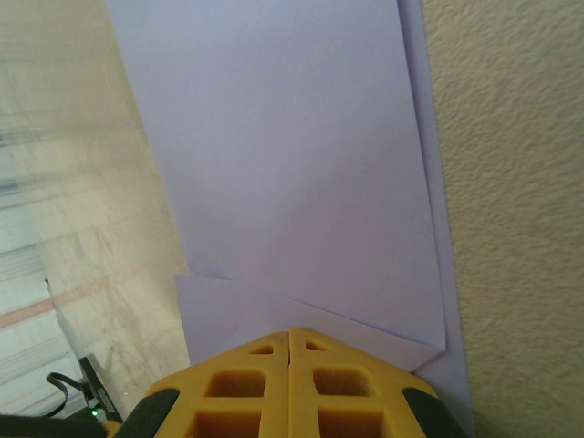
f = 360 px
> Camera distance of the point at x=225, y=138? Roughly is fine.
~4 inches
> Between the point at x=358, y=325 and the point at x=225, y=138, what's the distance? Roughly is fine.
~2 inches
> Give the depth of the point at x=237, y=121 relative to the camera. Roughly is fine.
~3 inches
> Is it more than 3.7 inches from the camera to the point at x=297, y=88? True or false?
false
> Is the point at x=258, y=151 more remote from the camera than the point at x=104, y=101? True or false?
false
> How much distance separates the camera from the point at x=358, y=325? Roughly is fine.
~3 inches
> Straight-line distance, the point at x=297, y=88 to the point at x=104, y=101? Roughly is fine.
~5 inches
